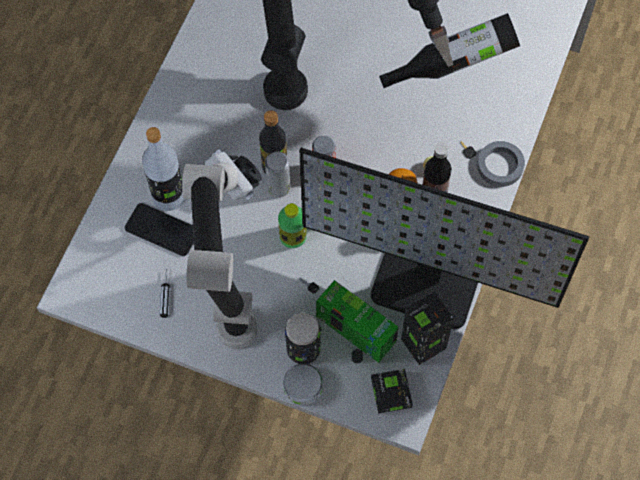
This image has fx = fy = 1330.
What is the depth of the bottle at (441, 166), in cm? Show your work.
Actual size ≈ 5.7 cm
Edge pixels: (426, 163), (451, 168)
Apparent size = √((451 − 426)² + (168 − 163)²) = 25 px
Depth = focal length × actual size ÷ apparent size = 1330 × 5.7 ÷ 25 = 303.2 cm
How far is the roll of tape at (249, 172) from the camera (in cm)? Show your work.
Actual size ≈ 6.6 cm
Edge pixels: (238, 157), (257, 181)
Apparent size = √((257 − 238)² + (181 − 157)²) = 31 px
Depth = focal length × actual size ÷ apparent size = 1330 × 6.6 ÷ 31 = 283.2 cm
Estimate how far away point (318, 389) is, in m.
2.833
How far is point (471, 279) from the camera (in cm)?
285.4
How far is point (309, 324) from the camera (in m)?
2.786
